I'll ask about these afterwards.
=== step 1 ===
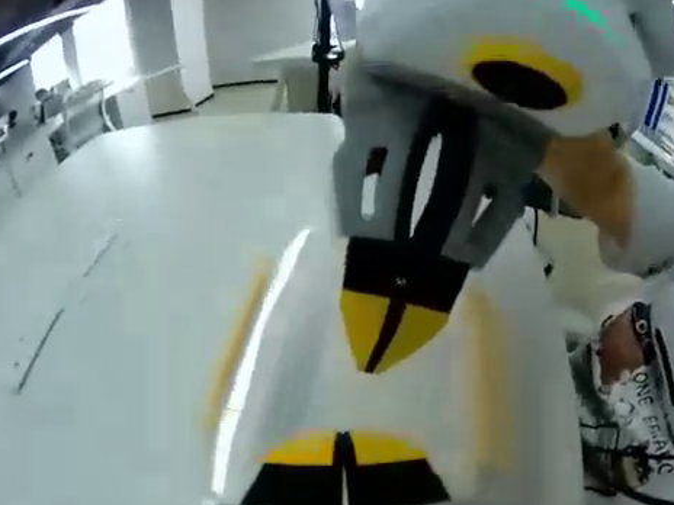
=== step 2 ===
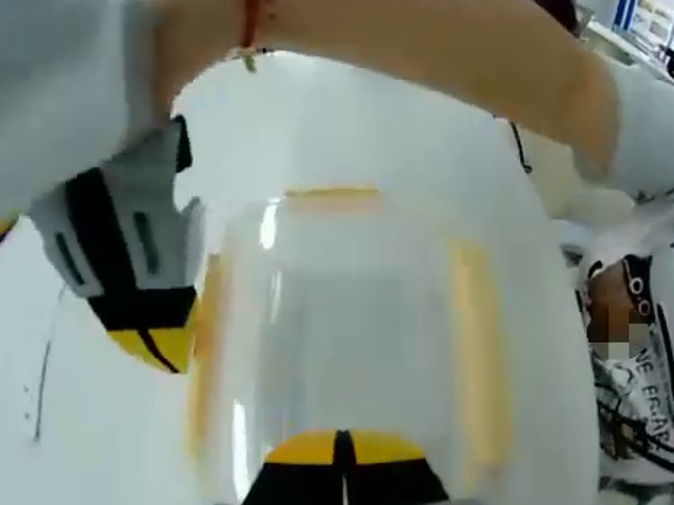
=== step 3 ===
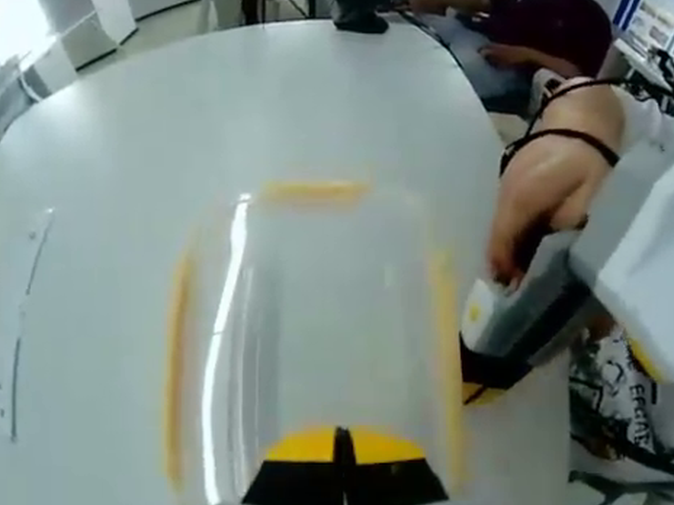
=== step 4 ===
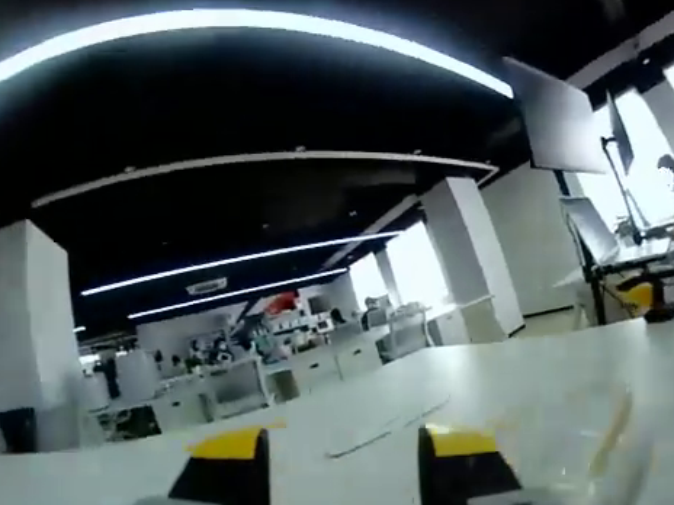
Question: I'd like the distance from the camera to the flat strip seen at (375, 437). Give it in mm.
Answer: 491 millimetres

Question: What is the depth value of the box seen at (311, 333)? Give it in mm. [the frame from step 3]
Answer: 208 millimetres

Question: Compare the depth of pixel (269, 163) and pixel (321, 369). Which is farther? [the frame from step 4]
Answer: Pixel (269, 163)

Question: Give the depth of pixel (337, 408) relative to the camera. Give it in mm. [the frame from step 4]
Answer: 760 millimetres

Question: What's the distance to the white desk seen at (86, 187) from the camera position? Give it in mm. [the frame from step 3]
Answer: 279 millimetres

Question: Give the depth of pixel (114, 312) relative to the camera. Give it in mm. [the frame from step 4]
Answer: 4492 millimetres

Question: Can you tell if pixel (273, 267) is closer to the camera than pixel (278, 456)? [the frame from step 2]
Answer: No

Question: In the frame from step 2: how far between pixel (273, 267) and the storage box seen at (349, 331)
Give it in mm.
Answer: 83 millimetres

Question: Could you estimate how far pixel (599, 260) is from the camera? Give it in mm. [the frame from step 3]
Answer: 75 millimetres

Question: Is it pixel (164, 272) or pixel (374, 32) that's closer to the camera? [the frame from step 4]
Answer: Pixel (374, 32)

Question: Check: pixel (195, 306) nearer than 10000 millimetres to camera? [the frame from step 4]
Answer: Yes

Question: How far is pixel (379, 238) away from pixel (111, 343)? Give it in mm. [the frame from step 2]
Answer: 271 millimetres

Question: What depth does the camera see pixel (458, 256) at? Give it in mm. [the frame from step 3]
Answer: 237 millimetres

